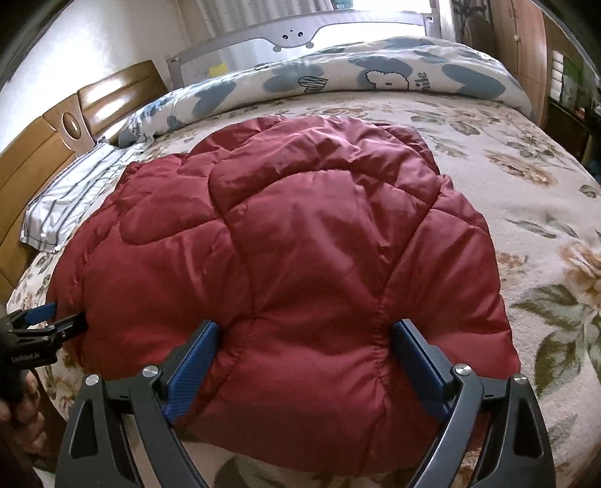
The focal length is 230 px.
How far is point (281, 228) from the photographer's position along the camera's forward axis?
115 millimetres

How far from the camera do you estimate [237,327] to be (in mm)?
95

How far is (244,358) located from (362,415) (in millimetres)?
53

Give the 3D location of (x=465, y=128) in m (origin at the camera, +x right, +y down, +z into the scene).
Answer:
(0.382, -0.277, 0.395)

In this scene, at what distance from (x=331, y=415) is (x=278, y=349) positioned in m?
0.034

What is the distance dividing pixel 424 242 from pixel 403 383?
72mm

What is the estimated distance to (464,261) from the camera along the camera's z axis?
101mm

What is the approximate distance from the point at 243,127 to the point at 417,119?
16.80 inches

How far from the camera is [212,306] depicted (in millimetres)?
100

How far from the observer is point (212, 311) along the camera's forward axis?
0.100 metres

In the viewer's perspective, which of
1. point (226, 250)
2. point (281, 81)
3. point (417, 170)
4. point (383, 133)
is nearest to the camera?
point (226, 250)

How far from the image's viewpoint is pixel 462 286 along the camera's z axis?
0.315 ft

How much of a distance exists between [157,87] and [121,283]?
1.891 metres

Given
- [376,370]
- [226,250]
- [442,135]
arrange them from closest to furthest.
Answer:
[376,370], [226,250], [442,135]

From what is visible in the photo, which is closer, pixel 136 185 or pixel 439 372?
pixel 439 372

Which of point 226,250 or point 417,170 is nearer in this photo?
point 226,250

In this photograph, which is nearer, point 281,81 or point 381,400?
point 381,400

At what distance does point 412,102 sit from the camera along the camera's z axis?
1.759ft

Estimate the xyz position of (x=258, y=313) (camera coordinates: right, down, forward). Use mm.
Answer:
(-18, 29, 95)

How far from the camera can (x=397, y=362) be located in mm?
86

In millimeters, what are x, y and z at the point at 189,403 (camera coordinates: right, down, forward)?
(-44, 61, 67)

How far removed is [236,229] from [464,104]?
2.731ft

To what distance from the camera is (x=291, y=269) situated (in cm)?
10.1
